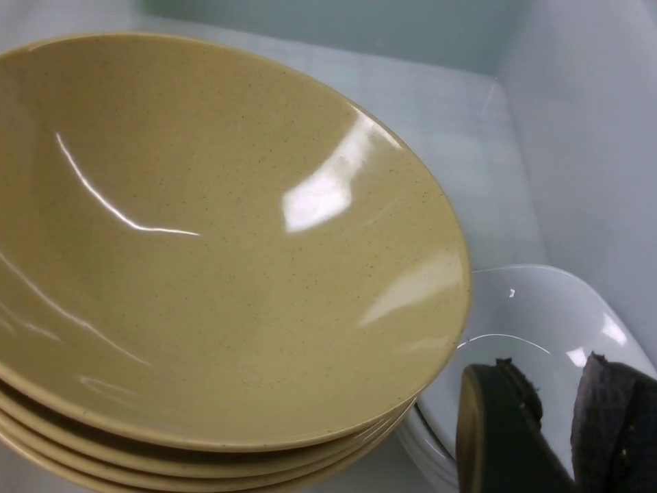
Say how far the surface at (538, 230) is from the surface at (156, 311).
approximately 295mm
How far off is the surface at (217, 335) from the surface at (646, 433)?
approximately 233mm
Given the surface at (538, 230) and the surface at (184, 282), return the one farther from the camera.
the surface at (538, 230)
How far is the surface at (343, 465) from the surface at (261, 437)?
approximately 43mm
